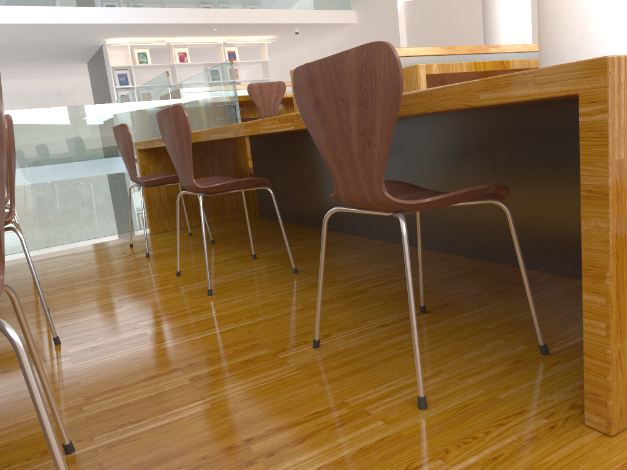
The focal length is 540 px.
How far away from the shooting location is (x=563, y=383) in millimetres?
1084

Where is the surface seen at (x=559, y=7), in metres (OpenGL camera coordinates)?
(0.86, 0.79, -1.89)

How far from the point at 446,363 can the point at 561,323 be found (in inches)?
14.5

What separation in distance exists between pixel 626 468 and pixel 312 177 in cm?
239

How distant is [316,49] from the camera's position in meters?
11.1

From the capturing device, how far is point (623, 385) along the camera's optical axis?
89cm

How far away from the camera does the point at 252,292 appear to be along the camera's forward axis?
6.48ft

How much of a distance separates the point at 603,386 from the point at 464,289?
0.85m

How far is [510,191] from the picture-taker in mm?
1880

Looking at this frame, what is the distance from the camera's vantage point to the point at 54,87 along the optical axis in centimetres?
1208

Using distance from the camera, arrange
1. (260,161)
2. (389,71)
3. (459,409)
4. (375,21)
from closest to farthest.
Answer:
(389,71) → (459,409) → (260,161) → (375,21)

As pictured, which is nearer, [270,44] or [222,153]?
[222,153]

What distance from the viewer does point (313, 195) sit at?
10.1ft

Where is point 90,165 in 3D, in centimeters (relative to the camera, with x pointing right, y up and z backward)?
(-139, 43, -339)

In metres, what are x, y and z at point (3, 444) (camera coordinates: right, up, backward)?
(-0.62, -0.42, -1.09)

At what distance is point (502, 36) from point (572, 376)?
4.53 metres

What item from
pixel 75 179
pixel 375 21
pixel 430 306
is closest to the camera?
pixel 430 306

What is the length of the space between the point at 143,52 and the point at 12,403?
8776 mm

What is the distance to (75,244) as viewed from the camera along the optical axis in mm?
12638

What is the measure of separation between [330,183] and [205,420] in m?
1.94

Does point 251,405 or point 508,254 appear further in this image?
point 508,254

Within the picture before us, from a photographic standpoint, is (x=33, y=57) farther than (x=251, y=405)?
Yes

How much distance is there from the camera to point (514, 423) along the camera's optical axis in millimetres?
964
